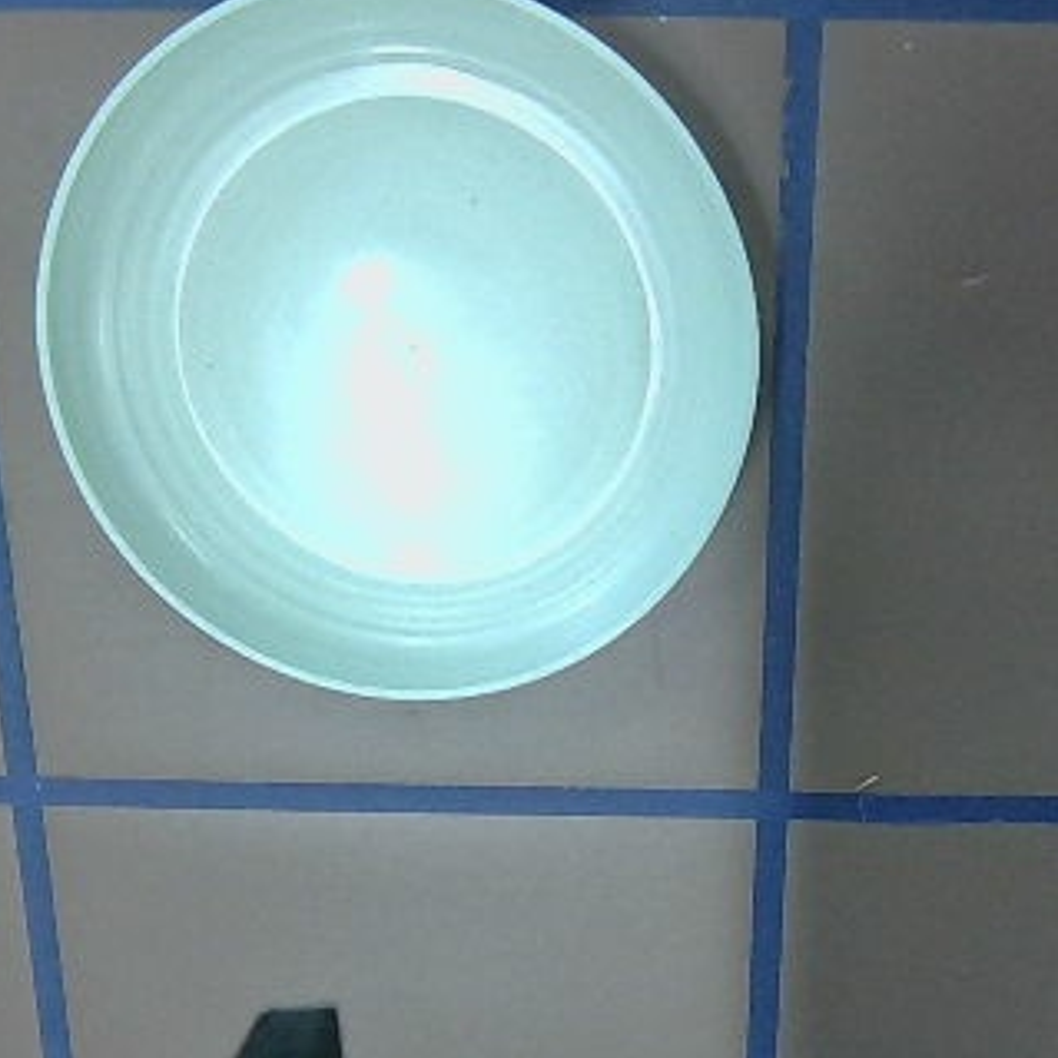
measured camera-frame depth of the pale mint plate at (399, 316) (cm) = 44.0
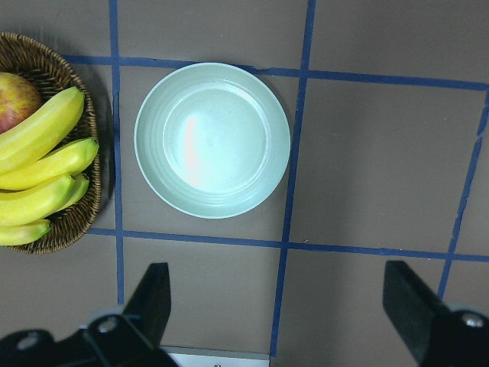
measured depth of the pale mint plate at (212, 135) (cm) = 46.8
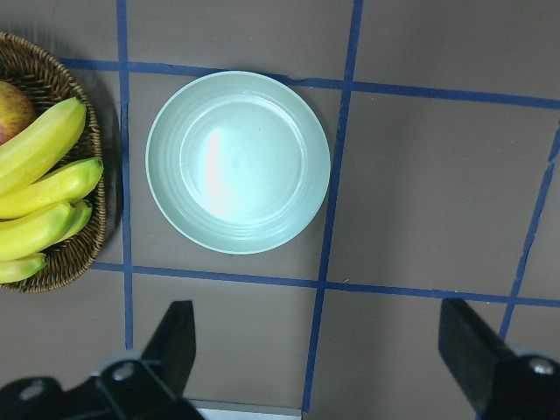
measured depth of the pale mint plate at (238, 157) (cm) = 45.5
